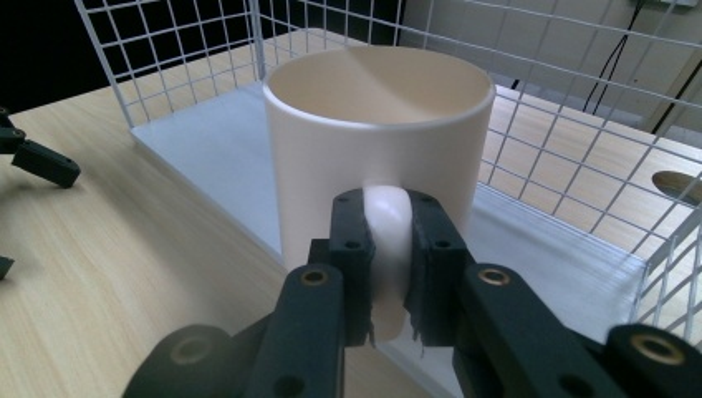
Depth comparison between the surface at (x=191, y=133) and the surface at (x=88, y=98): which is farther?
In terms of distance to the camera, between the surface at (x=191, y=133) and the surface at (x=88, y=98) the larger belongs to the surface at (x=88, y=98).
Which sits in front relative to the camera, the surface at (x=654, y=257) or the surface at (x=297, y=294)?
Of the two, the surface at (x=654, y=257) and the surface at (x=297, y=294), the one nearest the camera is the surface at (x=297, y=294).
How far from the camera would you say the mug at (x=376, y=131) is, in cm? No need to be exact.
As far as I can tell, the mug at (x=376, y=131) is 9 cm from the camera.
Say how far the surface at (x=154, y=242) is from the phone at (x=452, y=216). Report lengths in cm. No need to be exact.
I don't see any phone in this image.
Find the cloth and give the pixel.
This photo doesn't show any cloth.
